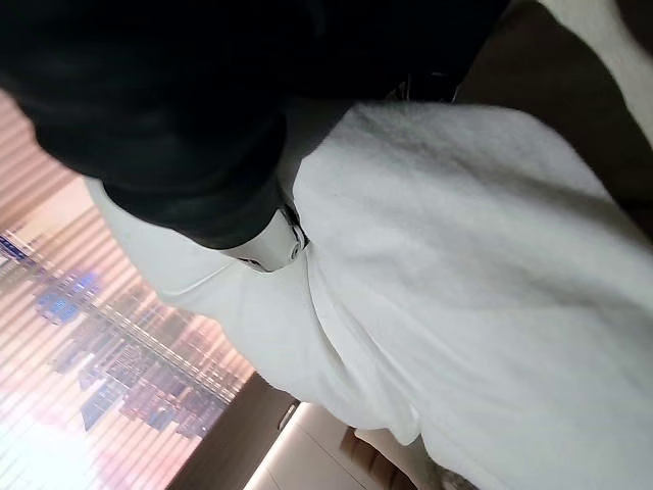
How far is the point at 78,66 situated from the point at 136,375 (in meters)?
1.013

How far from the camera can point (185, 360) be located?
99.2 centimetres

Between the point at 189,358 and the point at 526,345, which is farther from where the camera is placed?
the point at 189,358

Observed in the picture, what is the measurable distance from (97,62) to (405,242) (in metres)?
0.075

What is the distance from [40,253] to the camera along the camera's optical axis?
80.1 cm

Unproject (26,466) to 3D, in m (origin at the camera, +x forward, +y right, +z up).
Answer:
(0.741, -0.666, -0.480)

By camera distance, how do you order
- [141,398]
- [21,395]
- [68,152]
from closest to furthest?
[68,152] < [21,395] < [141,398]

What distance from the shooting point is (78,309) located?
83.8 centimetres

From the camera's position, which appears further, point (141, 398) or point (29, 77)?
point (141, 398)

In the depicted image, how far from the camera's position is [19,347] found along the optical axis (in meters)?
0.755

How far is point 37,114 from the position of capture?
72mm

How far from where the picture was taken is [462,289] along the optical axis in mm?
73

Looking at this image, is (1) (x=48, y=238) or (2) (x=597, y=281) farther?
(1) (x=48, y=238)

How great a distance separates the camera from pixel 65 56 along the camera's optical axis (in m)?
0.062

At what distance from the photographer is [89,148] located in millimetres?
71

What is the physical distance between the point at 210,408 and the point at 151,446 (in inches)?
7.11

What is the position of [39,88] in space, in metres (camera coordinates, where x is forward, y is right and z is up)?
(0.068, -0.058, 0.036)

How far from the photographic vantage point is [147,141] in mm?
75

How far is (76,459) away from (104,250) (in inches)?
20.96

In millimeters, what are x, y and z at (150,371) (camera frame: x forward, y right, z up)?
(927, -461, -317)

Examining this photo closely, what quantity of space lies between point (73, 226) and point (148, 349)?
1.279 feet

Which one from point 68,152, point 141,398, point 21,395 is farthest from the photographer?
point 141,398

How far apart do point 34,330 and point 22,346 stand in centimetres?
4.1
